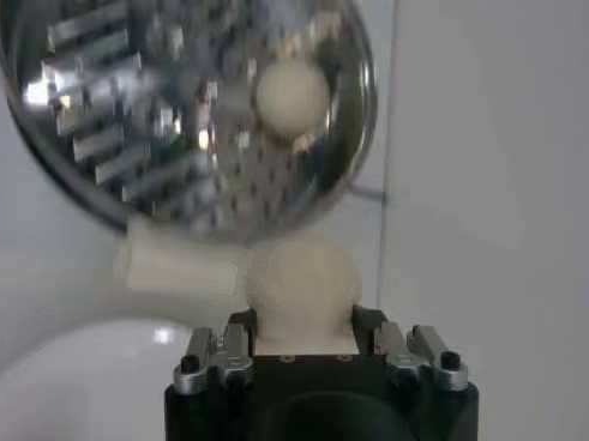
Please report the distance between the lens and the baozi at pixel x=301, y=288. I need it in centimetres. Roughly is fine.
22
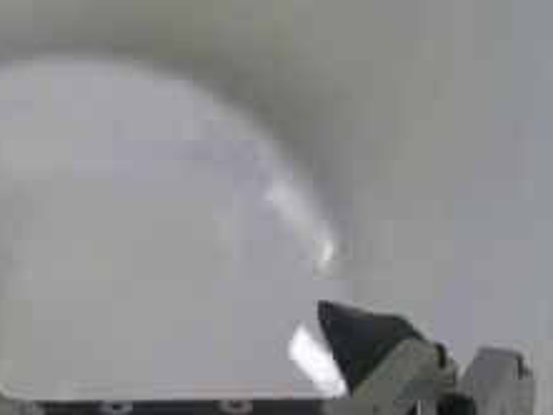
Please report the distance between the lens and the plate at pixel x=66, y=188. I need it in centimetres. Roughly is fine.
42
